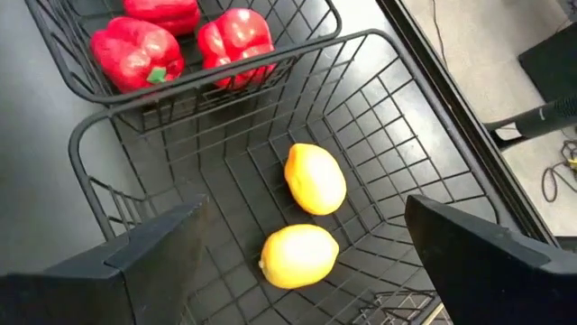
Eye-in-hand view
> What's the minimum gripper opening that fits around the yellow lemon at x=313, y=174, in mm? Answer in JSON.
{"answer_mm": 58}
> Tell me the distance from the viewpoint to the red bell pepper at x=135, y=48. Give it in mm. Answer in JSON.
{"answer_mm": 260}
> How far is the yellow lemon at x=313, y=174 from where the picture was taken, in mm? Answer in JSON.
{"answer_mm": 302}
> Can you estimate how long the yellow lemon at x=313, y=174 is, in mm? Answer in JSON.
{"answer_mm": 81}
> For the log: distance between the red bell pepper at x=135, y=48 and the yellow lemon at x=313, y=174, in mm? Answer in JSON.
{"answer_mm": 203}
